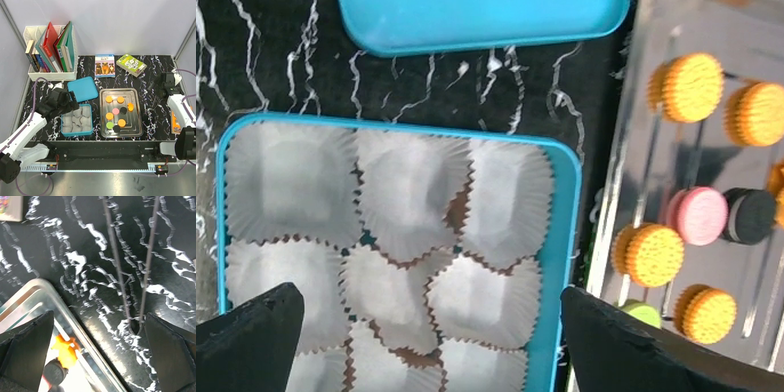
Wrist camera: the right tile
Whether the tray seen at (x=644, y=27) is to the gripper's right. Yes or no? yes
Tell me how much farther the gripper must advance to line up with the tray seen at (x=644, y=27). About 21.7 cm along the axis.
